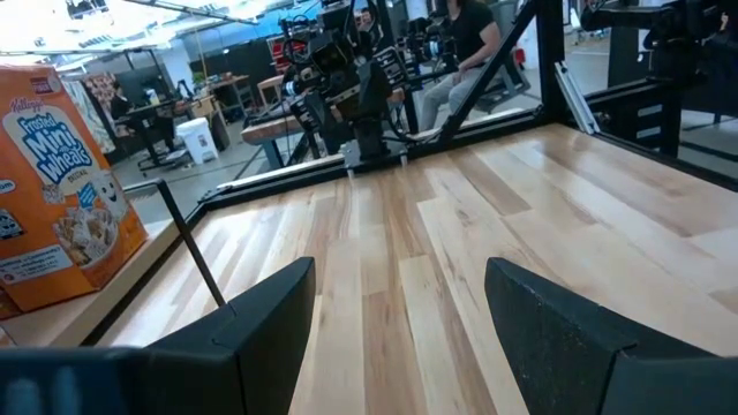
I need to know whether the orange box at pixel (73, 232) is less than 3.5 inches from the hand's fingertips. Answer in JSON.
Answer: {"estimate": false}
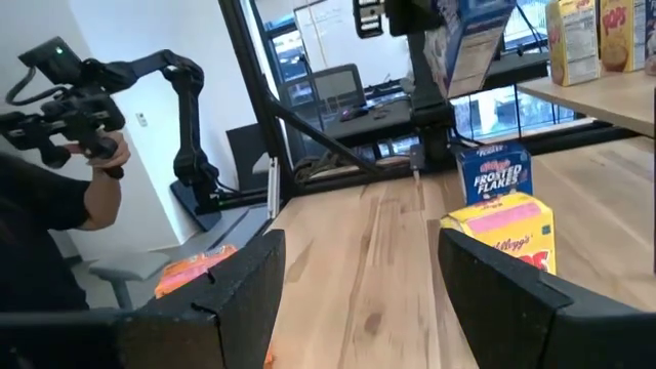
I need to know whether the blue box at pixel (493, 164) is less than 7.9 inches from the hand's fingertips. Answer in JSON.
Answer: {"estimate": false}
